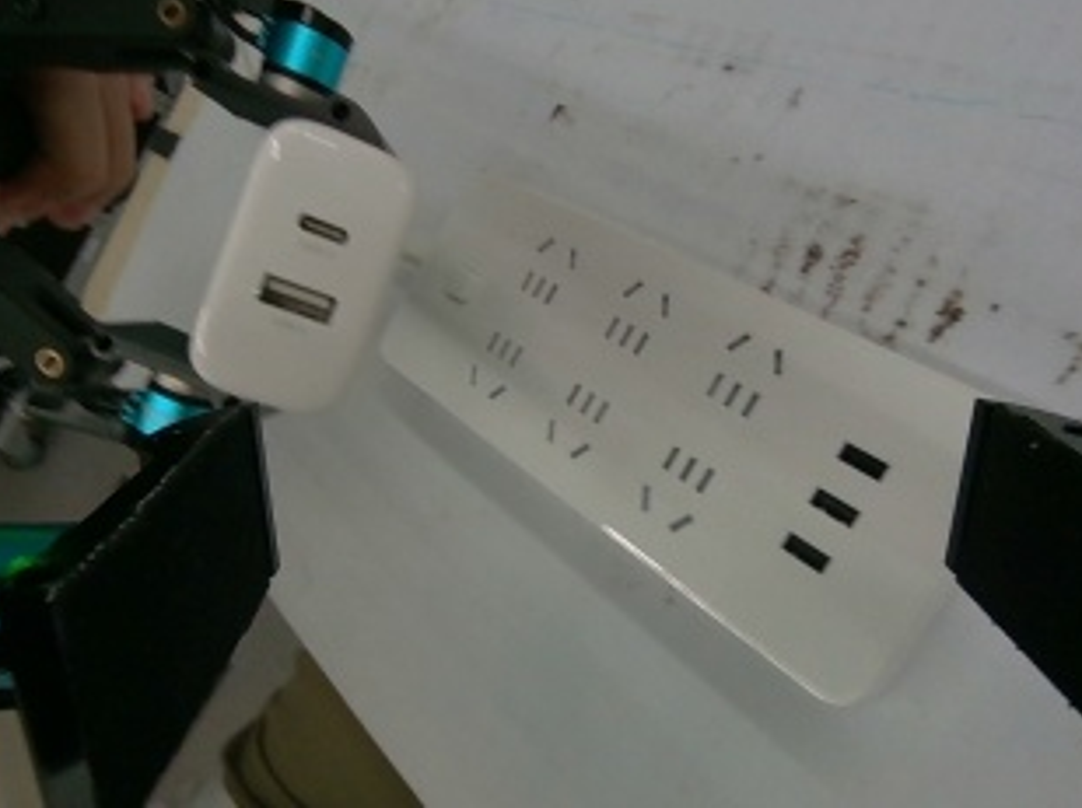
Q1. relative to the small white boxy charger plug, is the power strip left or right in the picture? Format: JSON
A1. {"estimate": "right"}

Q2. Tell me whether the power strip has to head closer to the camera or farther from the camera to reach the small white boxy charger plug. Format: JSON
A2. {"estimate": "closer"}

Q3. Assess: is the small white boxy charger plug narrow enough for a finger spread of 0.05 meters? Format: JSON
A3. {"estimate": true}

